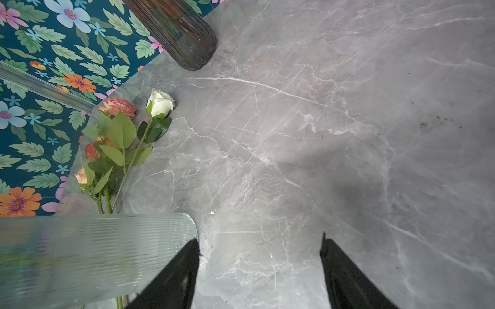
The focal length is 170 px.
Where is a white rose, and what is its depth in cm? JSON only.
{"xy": [160, 101], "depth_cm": 35.0}
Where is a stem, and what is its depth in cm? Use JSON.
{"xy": [148, 127], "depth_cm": 35.9}
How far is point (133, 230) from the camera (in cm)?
18.6
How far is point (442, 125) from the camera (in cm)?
15.1
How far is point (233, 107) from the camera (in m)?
0.291
